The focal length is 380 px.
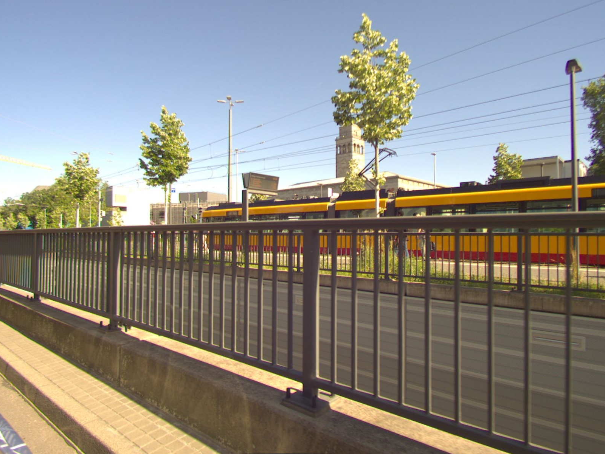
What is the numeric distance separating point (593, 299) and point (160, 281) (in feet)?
39.6

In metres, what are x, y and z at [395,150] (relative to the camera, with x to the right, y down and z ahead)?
(4.66, -3.75, 19.11)

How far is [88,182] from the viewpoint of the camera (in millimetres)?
21764

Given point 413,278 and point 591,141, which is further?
point 591,141

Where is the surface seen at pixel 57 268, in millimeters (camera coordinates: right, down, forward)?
(-3021, 495, 4532)

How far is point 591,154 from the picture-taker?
144 feet

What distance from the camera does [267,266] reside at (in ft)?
39.4

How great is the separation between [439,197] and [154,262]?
39.8 feet

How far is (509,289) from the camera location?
24.8 ft

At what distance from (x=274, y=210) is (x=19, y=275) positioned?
1757 cm

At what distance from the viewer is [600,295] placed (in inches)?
257

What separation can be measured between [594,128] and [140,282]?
47.4 m

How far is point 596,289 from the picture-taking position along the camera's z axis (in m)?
6.07

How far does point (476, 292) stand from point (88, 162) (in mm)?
22969

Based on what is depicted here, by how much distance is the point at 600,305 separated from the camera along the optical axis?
5856 millimetres

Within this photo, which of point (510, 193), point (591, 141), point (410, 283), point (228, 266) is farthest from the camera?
point (591, 141)

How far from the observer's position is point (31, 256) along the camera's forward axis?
529 cm

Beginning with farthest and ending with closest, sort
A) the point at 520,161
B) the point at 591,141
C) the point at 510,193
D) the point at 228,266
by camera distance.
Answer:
the point at 591,141, the point at 520,161, the point at 510,193, the point at 228,266

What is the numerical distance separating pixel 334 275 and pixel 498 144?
16.9 metres

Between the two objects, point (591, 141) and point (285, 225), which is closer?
point (285, 225)

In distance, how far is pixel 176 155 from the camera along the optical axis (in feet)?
51.7

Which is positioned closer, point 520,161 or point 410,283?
point 410,283

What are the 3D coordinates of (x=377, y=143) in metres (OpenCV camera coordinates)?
(1.89, -2.04, 9.61)
